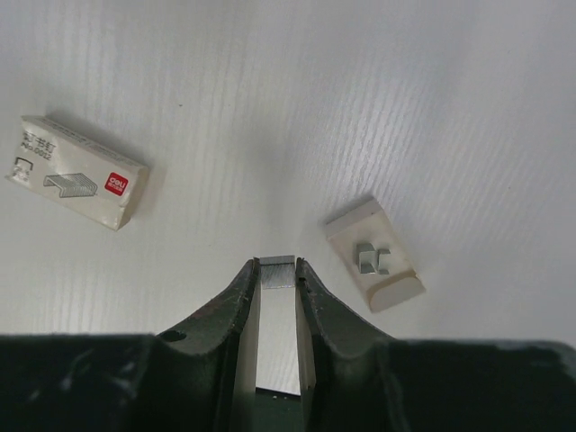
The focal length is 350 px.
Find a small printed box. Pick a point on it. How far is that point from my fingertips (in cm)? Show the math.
Where the fingertips would meet: at (279, 267), depth ≈ 14.9 cm
Small printed box: at (65, 166), depth ≈ 15.3 cm
Forward = object depth - fingertip depth = 15.3 - 14.9 = 0.4 cm
Right of the fingertips ≈ -9.4 cm
Down from the fingertips ≈ -4.3 cm
Straight-line distance = √(forward² + right² + down²) = √(0.4² + (-9.4)² + (-4.3)²) = 10.3 cm
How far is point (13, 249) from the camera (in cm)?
18.7
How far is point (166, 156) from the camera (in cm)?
16.8
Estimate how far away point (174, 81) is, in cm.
15.6
